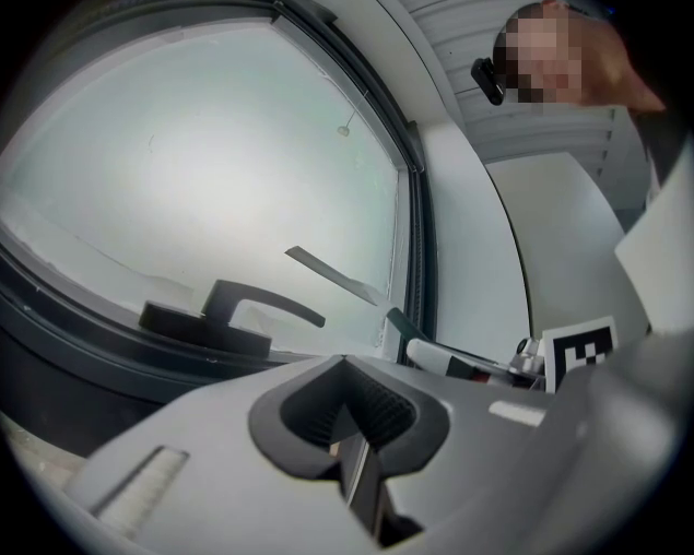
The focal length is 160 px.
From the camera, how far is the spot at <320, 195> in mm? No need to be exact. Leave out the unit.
272
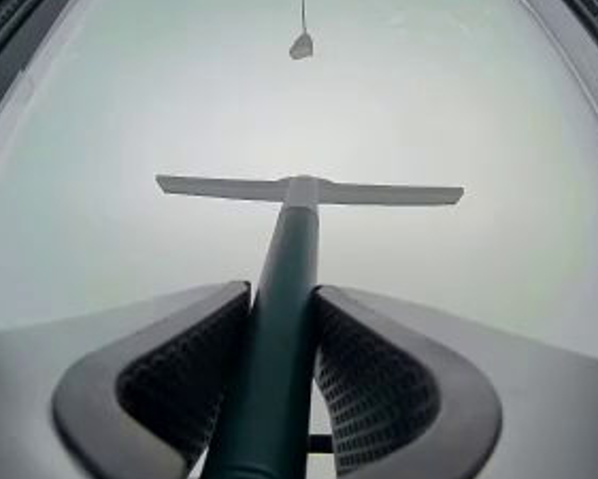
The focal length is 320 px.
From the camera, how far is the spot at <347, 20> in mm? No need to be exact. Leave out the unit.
331
